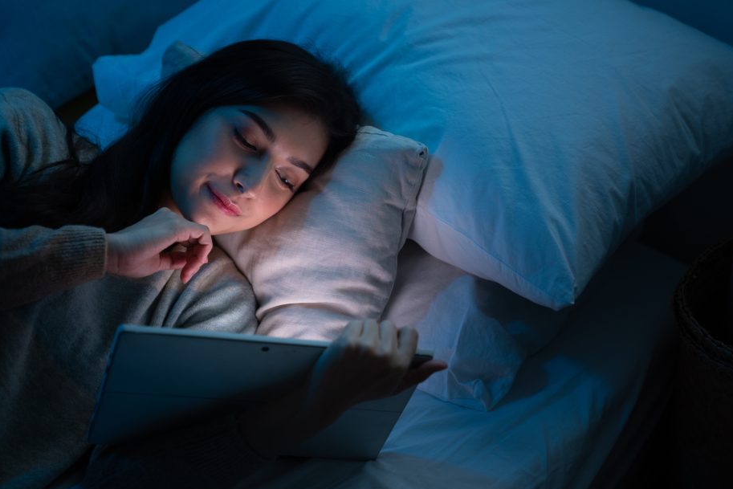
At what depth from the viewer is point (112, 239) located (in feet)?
2.84

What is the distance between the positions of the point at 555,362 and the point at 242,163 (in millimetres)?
604

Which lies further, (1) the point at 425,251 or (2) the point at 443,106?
(1) the point at 425,251

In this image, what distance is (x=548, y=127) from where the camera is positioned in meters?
1.04

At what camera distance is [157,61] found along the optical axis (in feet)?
4.50

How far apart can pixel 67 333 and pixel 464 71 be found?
0.69 m

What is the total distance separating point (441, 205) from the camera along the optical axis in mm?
1066

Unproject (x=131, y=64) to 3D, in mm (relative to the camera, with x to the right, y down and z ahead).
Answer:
(-473, -361, 1410)

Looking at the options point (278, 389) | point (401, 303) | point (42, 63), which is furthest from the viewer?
point (42, 63)

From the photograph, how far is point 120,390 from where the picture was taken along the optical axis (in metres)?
0.74

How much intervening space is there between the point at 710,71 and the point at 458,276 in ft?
1.74

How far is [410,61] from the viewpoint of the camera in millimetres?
1123

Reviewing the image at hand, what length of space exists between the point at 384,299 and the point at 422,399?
0.56 feet

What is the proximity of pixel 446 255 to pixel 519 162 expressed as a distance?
0.19 m

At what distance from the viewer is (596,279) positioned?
1314mm

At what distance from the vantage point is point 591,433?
3.54ft

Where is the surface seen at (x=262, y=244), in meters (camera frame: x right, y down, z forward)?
(-0.16, 0.00, 1.11)

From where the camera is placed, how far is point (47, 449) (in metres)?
0.92

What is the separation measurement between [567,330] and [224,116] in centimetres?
69

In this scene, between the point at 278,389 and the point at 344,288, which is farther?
the point at 344,288

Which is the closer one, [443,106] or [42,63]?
[443,106]

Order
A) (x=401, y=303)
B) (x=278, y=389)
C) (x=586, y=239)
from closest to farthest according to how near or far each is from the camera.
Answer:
(x=278, y=389) < (x=586, y=239) < (x=401, y=303)

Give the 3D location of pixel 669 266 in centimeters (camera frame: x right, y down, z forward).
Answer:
(60, 4, 140)
